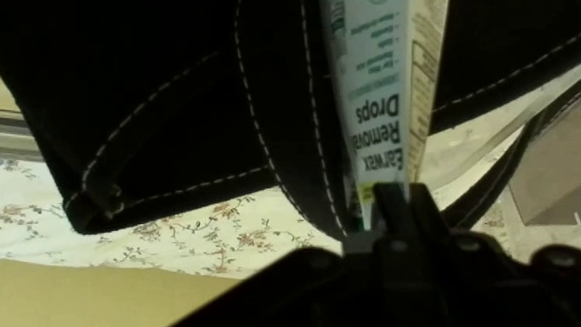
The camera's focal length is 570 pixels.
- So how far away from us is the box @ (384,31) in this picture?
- Approximately 6.3 inches.
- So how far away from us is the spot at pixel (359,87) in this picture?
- Approximately 6.6 inches.
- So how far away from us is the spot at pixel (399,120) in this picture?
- Approximately 6.3 inches.
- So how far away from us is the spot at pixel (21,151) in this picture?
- Approximately 10.0 inches.
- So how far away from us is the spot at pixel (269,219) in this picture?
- Approximately 33.5 inches.
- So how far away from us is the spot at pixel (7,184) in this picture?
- Approximately 26.9 inches.
